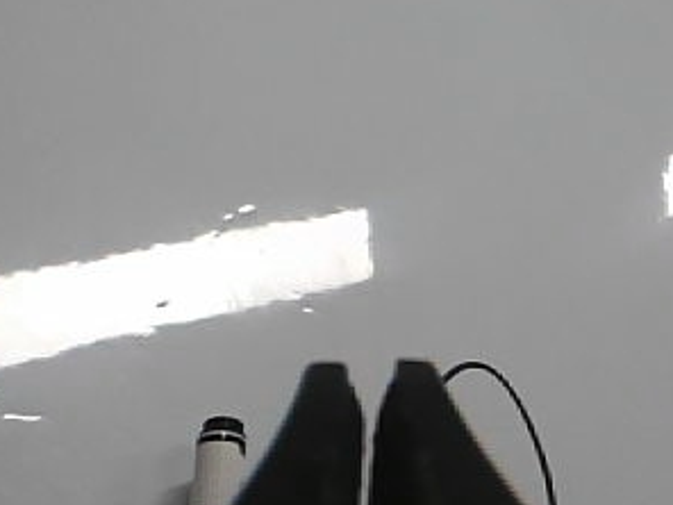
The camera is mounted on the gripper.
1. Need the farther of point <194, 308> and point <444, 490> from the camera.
Point <194, 308>
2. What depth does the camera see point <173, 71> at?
448 mm
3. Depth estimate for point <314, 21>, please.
491 mm
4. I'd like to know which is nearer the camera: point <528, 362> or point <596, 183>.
Point <528, 362>
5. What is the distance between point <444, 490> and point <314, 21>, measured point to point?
420 mm
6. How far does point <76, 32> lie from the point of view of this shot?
441 mm
